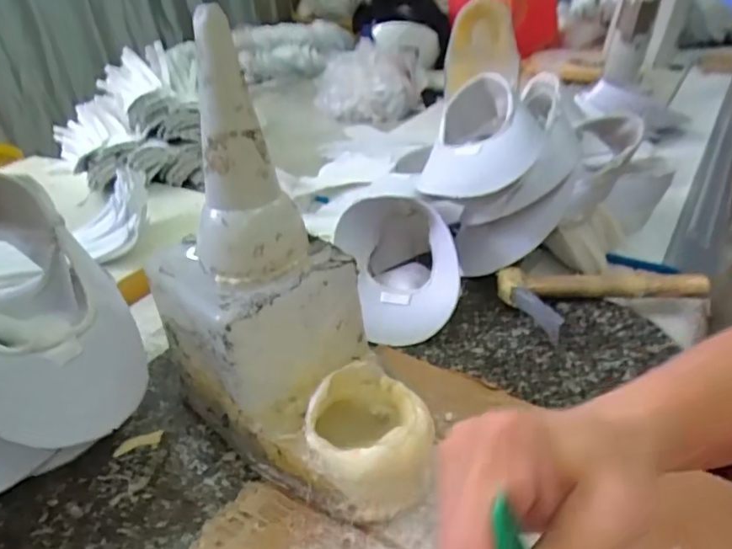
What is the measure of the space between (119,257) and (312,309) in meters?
0.379

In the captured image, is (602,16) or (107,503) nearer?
(107,503)

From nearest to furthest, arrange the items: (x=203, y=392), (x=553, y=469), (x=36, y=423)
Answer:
(x=553, y=469)
(x=36, y=423)
(x=203, y=392)

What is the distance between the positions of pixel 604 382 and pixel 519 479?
28.2 cm

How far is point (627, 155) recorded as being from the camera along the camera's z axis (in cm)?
55.9

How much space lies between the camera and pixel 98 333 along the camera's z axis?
371 millimetres

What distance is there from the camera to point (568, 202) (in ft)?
1.716

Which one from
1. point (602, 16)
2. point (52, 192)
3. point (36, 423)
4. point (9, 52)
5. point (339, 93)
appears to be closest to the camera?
point (36, 423)

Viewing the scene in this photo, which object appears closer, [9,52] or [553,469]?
[553,469]

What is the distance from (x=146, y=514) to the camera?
35.0 centimetres

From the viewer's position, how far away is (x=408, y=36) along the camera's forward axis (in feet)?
4.264

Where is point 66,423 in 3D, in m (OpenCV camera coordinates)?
(-0.185, 0.092, 0.348)

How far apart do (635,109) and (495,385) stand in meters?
0.702

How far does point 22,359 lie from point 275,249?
165 millimetres

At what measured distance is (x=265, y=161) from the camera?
33.1 cm

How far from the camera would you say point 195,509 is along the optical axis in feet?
1.151

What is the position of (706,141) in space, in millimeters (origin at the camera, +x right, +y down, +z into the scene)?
(549, -215, 890)

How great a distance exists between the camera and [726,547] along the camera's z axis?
297 millimetres

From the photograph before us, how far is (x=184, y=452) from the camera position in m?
0.389

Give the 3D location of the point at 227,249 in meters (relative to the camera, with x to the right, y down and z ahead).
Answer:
(-0.083, -0.015, 0.336)

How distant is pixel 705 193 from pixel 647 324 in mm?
384

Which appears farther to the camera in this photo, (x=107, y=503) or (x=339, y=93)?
(x=339, y=93)

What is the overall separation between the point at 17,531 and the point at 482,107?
0.530 meters
